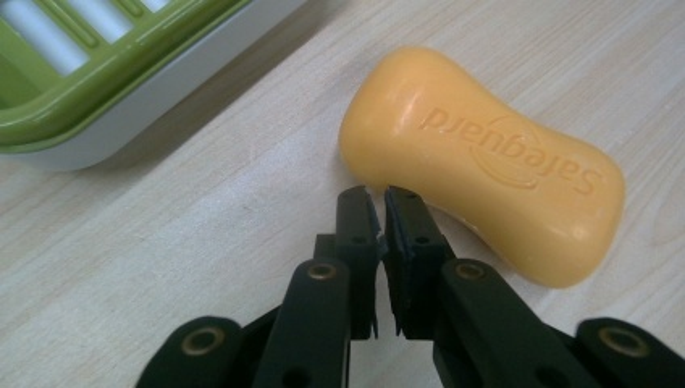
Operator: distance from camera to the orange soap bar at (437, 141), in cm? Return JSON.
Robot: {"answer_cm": 10.2}
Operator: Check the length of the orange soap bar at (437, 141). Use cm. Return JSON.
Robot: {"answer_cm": 8.7}
